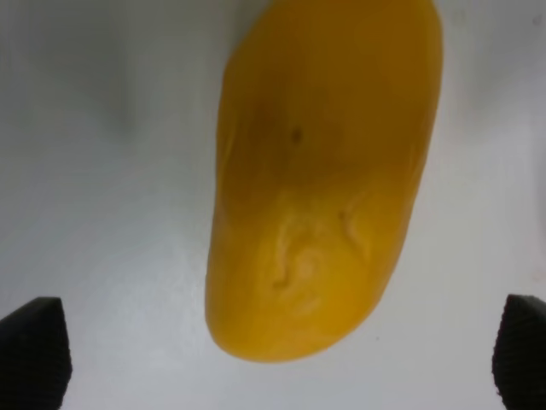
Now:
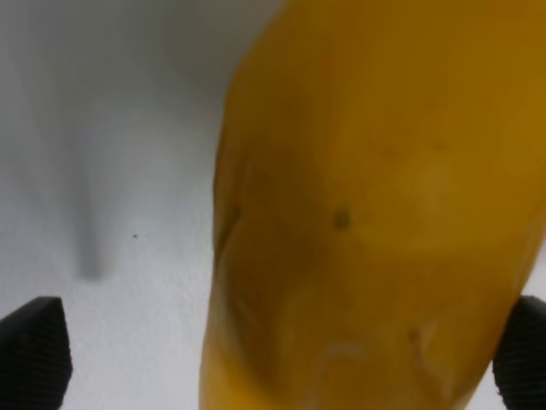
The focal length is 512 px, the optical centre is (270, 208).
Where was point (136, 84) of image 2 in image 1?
[161, 81]
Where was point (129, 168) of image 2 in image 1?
[155, 141]
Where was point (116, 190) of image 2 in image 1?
[145, 157]
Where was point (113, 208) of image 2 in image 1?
[143, 171]
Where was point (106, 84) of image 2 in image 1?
[140, 82]
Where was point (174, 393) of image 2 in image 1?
[185, 317]
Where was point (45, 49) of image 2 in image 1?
[99, 58]
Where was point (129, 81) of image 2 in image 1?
[156, 79]
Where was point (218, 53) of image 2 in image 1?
[217, 59]
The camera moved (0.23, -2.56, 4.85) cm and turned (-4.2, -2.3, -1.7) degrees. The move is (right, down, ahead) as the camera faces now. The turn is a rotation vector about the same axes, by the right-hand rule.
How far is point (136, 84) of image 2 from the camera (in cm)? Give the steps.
Match in image 1: (161, 81)
Lens distortion: small
With the camera's turn undone = (161, 81) rotated by (4.2, 2.3, 1.7) degrees = (185, 39)
Parallax in x = 185 - 136 = 49 px
Pixels from centre = 185 - 270 = -85 px
Depth = (focal length * move right - pixels from centre * move ahead) / parallax = (512 * 0.23 - (-85) * 4.85) / 49 = (117.76 - (-412.25)) / 49 = 530.01 / 49 = 10.8 cm
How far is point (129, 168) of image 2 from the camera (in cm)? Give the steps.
Match in image 1: (155, 141)
Lens distortion: small
With the camera's turn undone = (155, 141) rotated by (4.2, 2.3, 1.7) degrees = (178, 100)
Parallax in y = 100 - 168 = -68 px
Pixels from centre = 100 - 208 = -108 px
Depth = (focal length * move down - pixels from centre * move ahead) / parallax = (512 * (-2.56) - (-108) * 4.85) / (-68) = (-1310.72 - (-523.8)) / (-68) = -786.92 / (-68) = 11.6 cm
